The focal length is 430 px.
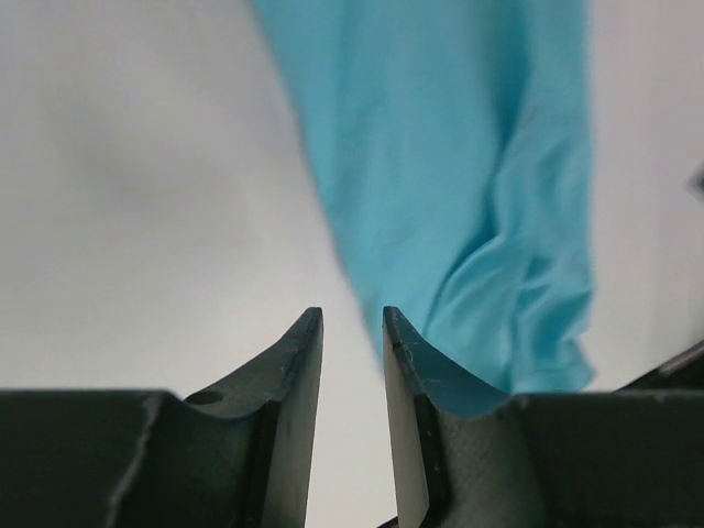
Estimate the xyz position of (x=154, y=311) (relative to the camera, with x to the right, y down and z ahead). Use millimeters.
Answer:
(-95, 24, 207)

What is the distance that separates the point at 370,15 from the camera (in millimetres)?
187

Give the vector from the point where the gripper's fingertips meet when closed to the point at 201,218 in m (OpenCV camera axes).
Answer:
(-0.067, -0.038, 0.050)

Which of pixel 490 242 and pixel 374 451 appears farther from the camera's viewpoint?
pixel 374 451

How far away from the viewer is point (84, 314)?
19.6 centimetres

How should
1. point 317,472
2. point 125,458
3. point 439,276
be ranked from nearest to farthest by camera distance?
point 125,458, point 439,276, point 317,472

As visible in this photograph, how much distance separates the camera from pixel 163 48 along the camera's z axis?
0.173 metres

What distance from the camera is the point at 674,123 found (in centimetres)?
28.3

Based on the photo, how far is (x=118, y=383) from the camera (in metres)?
0.212

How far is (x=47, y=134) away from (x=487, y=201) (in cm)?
21.0

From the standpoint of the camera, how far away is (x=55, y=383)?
0.201 metres

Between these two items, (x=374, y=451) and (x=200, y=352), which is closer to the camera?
(x=200, y=352)

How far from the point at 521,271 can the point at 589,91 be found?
0.372ft

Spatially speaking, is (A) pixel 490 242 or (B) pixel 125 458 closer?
(B) pixel 125 458

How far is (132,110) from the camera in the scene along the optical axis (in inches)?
6.92

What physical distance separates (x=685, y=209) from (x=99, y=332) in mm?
400

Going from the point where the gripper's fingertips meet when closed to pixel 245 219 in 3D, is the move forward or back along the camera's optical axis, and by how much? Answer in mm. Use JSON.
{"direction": "forward", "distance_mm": 57}

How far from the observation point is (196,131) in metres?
0.187

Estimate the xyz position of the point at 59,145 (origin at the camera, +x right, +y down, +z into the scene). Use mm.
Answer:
(-117, -47, 171)

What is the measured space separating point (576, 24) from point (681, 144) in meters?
0.135

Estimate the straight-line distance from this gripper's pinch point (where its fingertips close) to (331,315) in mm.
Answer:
94

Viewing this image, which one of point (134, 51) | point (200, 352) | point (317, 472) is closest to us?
point (134, 51)

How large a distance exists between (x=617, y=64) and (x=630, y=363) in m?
0.252

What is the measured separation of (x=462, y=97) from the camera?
214 millimetres

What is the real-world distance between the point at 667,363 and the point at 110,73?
0.477 meters

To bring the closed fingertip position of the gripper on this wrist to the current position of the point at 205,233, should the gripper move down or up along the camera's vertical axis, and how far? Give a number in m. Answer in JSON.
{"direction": "up", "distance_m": 0.031}

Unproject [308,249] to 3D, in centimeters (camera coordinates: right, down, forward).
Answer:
(-2.2, -0.7, 22.3)
